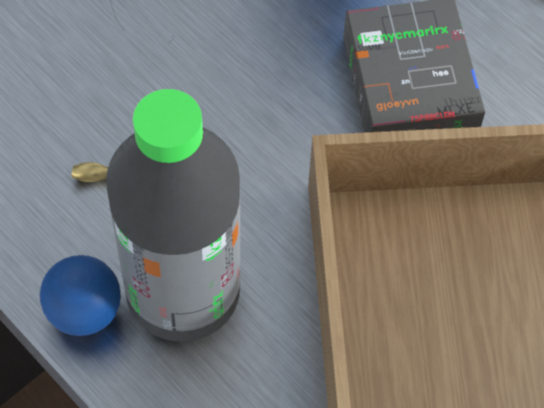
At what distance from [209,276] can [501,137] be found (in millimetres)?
181

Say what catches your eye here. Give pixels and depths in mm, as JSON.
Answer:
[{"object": "bottle", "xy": [176, 219], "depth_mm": 637}]

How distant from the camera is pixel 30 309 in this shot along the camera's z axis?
760 millimetres

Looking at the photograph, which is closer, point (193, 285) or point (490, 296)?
point (193, 285)

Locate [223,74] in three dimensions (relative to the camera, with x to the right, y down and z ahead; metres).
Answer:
(-0.029, -0.077, 0.834)

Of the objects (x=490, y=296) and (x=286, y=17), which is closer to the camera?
(x=490, y=296)

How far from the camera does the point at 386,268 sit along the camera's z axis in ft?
2.534

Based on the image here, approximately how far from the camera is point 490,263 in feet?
2.542

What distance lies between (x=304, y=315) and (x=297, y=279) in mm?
22

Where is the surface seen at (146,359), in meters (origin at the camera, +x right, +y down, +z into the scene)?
(-0.067, 0.084, 0.748)

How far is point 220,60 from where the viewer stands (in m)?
0.839

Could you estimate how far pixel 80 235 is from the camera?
782mm

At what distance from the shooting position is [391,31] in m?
0.816

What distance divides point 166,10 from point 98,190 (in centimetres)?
13.1

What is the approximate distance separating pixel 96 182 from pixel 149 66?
0.084 m

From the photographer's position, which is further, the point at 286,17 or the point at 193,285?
the point at 286,17

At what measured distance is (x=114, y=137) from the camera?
812 millimetres

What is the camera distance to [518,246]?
0.780 meters
